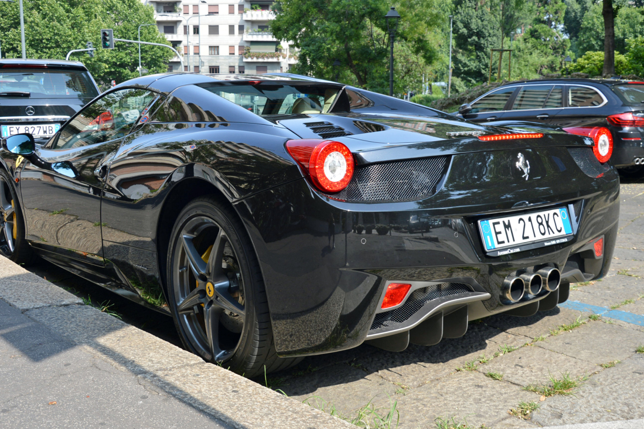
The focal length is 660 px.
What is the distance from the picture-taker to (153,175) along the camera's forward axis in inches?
119

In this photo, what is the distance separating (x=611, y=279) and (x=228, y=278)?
286cm

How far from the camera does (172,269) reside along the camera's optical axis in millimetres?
2967

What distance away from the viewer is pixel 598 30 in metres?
68.4

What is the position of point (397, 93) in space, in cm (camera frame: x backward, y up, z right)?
(-4953, 908, 563)

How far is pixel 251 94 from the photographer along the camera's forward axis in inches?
126

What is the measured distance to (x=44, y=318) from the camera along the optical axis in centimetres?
321

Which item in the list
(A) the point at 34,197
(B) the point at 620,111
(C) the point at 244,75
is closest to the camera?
(C) the point at 244,75

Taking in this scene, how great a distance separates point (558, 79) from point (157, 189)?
8.82 m

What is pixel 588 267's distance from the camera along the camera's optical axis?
315cm

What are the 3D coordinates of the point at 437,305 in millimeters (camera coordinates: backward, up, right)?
(-2451, -339, 429)

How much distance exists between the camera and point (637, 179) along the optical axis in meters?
10.7

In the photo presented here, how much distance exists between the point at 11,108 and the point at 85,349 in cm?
533

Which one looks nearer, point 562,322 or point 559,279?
point 559,279

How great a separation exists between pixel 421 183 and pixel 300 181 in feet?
1.53

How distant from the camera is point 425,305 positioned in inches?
96.9

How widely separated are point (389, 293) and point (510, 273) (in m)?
0.55

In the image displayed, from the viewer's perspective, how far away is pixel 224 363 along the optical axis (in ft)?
8.98

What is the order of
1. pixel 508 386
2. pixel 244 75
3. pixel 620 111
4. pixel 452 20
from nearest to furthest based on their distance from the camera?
pixel 508 386
pixel 244 75
pixel 620 111
pixel 452 20

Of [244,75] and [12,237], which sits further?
[12,237]

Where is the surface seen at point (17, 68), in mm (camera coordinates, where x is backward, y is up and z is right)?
(-7393, 1648, -3428)

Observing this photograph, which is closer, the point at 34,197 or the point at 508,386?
the point at 508,386

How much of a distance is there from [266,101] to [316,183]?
0.99 meters
